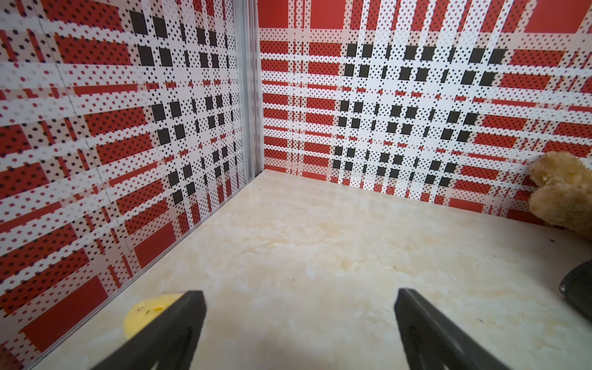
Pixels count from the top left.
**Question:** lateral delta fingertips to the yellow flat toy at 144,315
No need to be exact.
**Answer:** Left by 0.15m

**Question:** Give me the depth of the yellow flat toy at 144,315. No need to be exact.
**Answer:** 0.20m

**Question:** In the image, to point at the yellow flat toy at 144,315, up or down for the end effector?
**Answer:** Down

